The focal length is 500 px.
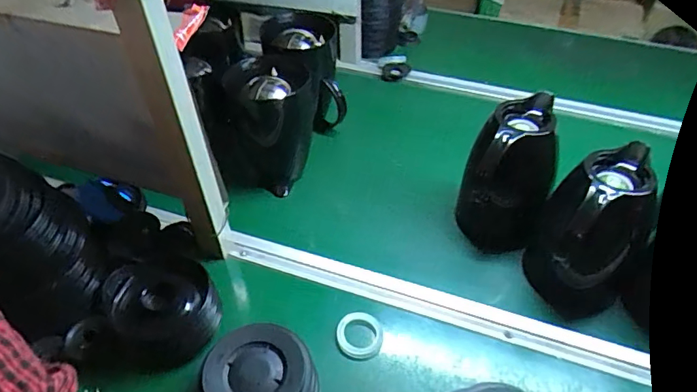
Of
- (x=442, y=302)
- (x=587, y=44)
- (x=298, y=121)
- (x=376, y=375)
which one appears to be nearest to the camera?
(x=376, y=375)

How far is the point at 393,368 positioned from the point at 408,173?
366 mm

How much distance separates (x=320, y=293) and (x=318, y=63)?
35.8cm

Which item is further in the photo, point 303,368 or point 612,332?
point 612,332

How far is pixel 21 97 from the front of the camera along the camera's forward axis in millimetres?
670

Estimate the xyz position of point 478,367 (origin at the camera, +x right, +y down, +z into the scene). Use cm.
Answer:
(15.4, 20.3, 58.7)

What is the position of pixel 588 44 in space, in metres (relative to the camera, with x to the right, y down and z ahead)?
(0.477, -0.302, 0.985)

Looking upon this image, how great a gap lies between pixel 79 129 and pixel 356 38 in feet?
1.875

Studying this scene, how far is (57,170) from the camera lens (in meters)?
0.762

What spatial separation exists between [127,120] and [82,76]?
0.070 m

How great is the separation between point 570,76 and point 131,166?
32.71 inches

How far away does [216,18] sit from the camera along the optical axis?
87.0 cm

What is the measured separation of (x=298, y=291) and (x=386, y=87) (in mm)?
496

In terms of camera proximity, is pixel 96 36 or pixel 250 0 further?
pixel 250 0

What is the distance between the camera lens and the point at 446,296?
65.3 cm

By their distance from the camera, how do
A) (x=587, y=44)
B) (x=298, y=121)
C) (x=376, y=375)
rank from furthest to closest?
1. (x=587, y=44)
2. (x=298, y=121)
3. (x=376, y=375)

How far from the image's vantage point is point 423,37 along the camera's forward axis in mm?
1076

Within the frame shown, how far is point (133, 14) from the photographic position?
0.458 m

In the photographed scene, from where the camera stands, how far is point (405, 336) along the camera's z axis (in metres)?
0.617

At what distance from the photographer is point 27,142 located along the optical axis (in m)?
0.735

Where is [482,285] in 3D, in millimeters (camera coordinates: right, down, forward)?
(187, 124, 688)

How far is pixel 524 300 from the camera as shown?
66.7 cm

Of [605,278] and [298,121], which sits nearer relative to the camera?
[605,278]
